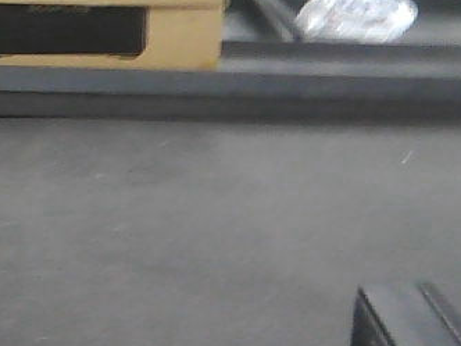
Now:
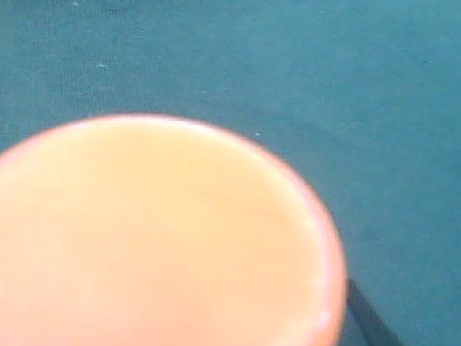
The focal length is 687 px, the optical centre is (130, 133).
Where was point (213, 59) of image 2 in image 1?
[225, 229]
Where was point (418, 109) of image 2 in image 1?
[424, 284]
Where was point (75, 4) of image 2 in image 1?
[99, 177]
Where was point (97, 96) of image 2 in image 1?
[114, 254]
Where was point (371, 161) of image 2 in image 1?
hidden
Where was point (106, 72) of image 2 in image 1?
[124, 234]
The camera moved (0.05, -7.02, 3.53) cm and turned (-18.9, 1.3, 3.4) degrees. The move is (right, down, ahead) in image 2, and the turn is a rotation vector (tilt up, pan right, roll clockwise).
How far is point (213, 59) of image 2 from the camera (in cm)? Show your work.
Same point in image 1: (225, 229)
Lens distortion: small
Without the rotation = (225, 229) rotated by (18.9, -1.3, -3.4) degrees = (209, -5)
Parallax in y = -5 − 59 = -64 px
Pixels from centre = -5 − 133 = -138 px
Depth = (focal length × move down − pixels from centre × move ahead) ÷ parallax = (687 × (-7.02) − (-138) × 3.53) ÷ (-64) = (-4822.74 − (-487.14)) ÷ (-64) = -4335.6 ÷ (-64) = 67.7 cm
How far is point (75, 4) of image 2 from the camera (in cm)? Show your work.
Same point in image 1: (99, 177)
Lens distortion: small
Without the rotation = (99, 177) rotated by (18.9, -1.3, -3.4) degrees = (78, -52)
Parallax in y = -52 − 4 = -56 px
Pixels from centre = -52 − 133 = -185 px
Depth = (focal length × move down − pixels from centre × move ahead) ÷ parallax = (687 × (-7.02) − (-185) × 3.53) ÷ (-56) = (-4822.74 − (-653.05)) ÷ (-56) = -4169.69 ÷ (-56) = 74.5 cm
